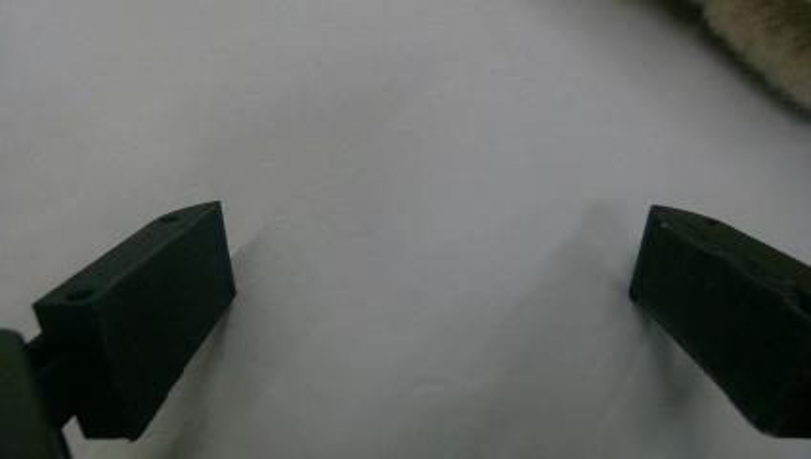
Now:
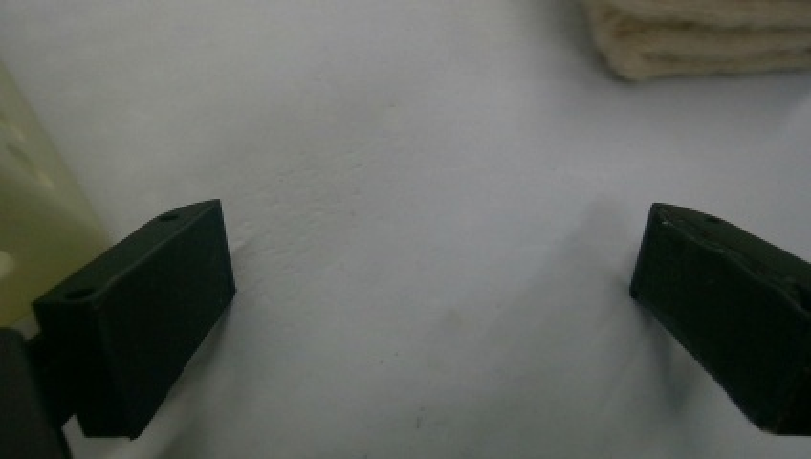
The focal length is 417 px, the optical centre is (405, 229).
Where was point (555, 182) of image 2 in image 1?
[455, 304]
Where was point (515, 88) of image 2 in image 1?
[416, 188]
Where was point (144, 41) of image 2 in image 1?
out of view
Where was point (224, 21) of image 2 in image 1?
[96, 119]
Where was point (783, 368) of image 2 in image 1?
on the gripper
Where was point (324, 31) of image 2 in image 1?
[207, 127]
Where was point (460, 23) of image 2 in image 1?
[359, 110]
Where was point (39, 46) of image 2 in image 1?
out of view
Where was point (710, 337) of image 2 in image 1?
on the gripper
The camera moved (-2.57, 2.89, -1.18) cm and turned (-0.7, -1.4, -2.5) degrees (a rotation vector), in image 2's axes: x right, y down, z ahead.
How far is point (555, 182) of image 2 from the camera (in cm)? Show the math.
In image 1: (455, 304)
Lens distortion: small
Corrected for the turn = (455, 304) rotated by (0.7, 1.4, 2.5) degrees = (462, 301)
Parallax in y = 301 - 182 = 119 px
Pixels from centre = 301 - 229 = 72 px
Depth = (focal length * move down - pixels from centre * move ahead) / parallax = (417 * 2.89 - 72 * (-1.18)) / 119 = (1205.13 - (-84.96)) / 119 = 1290.09 / 119 = 10.8 cm
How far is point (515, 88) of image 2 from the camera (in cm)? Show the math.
In image 1: (416, 188)
Lens distortion: small
Corrected for the turn = (416, 188) rotated by (0.7, 1.4, 2.5) degrees = (428, 184)
Parallax in y = 184 - 88 = 96 px
Pixels from centre = 184 - 229 = -45 px
Depth = (focal length * move down - pixels from centre * move ahead) / parallax = (417 * 2.89 - (-45) * (-1.18)) / 96 = (1205.13 - 53.1) / 96 = 1152.03 / 96 = 12.0 cm
